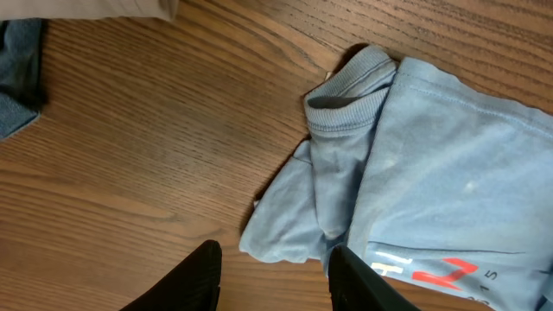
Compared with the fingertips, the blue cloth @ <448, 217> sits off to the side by 13 cm right.
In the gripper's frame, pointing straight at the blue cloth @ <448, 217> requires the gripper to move down.
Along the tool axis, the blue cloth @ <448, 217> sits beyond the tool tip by 10 cm.
